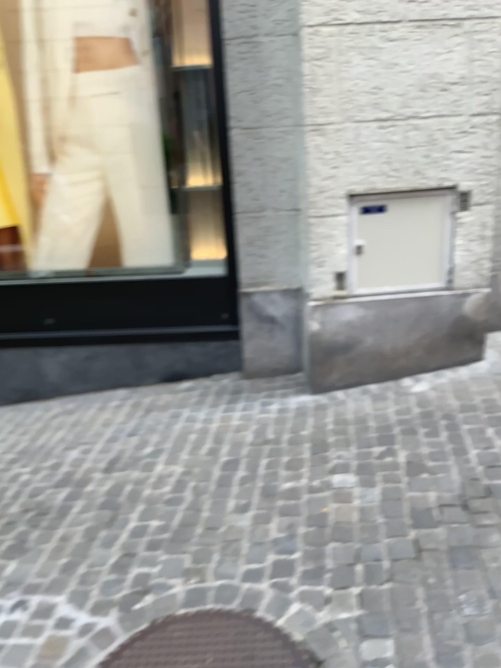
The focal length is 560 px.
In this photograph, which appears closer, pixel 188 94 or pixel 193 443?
pixel 193 443

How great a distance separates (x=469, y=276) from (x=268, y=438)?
1384mm

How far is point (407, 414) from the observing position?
277 centimetres

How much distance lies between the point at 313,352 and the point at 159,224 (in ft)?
4.13

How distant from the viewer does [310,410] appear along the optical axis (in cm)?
301

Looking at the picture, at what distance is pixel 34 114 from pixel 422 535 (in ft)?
9.95

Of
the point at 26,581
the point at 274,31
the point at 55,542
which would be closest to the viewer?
the point at 26,581

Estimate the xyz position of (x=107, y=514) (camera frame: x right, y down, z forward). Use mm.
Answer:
(-616, 811, 2430)

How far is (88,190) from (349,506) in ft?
7.93

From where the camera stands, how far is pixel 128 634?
1.82 metres

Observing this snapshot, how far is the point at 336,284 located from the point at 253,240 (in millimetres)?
572

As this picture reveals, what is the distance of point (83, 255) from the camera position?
3588 millimetres

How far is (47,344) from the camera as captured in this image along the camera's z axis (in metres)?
3.67

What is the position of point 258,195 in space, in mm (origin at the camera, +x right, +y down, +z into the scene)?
(50, -733, 3145)

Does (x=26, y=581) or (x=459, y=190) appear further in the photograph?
(x=459, y=190)

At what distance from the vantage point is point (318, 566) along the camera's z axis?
6.40ft

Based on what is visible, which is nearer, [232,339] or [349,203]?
[349,203]

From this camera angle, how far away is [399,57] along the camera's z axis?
8.81 ft

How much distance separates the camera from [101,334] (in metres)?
3.63

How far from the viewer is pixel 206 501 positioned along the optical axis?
94.8 inches

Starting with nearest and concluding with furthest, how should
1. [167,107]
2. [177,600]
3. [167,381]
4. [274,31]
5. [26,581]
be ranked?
1. [177,600]
2. [26,581]
3. [274,31]
4. [167,107]
5. [167,381]

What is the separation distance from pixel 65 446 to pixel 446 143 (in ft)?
8.35

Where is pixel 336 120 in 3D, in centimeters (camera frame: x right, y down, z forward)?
(43, -101, 275)
